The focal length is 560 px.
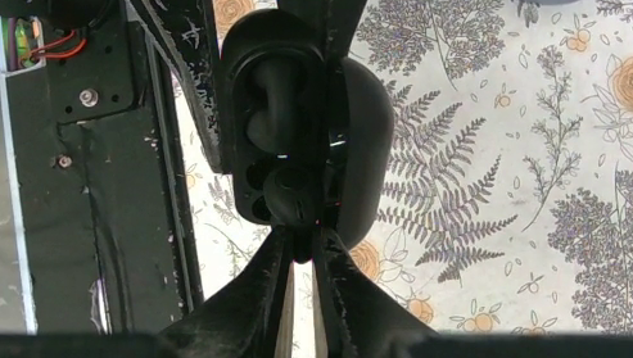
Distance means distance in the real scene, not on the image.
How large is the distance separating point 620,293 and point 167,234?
324 millimetres

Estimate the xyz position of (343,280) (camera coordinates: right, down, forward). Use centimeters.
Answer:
(0.5, 1.9, 10.2)

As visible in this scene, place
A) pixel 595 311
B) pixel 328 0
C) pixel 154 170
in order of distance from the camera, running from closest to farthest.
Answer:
1. pixel 328 0
2. pixel 595 311
3. pixel 154 170

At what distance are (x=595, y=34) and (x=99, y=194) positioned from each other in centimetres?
38.7

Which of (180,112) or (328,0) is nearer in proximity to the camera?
(328,0)

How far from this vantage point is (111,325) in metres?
0.420

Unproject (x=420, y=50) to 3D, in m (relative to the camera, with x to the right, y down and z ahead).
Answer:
(0.076, -0.095, 0.409)

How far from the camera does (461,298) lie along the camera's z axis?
39.2 cm

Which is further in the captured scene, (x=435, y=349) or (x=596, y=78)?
(x=596, y=78)

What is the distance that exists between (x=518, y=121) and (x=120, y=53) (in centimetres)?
30.5

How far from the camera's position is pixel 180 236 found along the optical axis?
422 mm

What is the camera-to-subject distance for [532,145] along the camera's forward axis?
393 millimetres

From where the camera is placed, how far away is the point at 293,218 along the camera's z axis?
0.141m

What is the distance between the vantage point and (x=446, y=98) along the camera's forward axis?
404 mm

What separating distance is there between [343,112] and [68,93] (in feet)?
1.228

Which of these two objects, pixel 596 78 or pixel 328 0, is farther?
pixel 596 78

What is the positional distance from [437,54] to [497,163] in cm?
9.0

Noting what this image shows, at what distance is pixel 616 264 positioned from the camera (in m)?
0.380

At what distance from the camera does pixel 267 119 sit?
13.1 centimetres

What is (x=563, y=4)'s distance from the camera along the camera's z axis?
15.67 inches

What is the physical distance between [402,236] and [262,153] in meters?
0.273

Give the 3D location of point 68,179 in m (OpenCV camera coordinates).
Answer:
(-0.196, 0.000, 0.433)

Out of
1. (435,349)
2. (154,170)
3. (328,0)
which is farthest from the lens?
(154,170)
